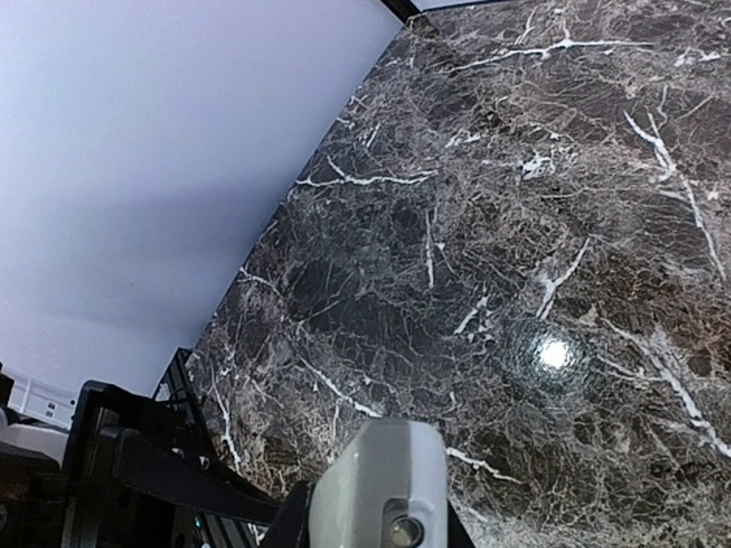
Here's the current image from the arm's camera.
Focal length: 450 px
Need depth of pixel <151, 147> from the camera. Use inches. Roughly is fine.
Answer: It's 23 in away.
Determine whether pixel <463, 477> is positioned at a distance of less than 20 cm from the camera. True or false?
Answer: False.
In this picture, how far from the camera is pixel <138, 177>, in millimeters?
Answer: Close to 588 mm.
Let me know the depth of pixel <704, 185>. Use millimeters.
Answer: Estimated at 246 mm.
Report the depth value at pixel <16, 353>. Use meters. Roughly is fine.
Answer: It's 0.56 m away.
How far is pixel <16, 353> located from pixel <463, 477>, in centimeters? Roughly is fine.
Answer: Roughly 70 cm in a straight line.
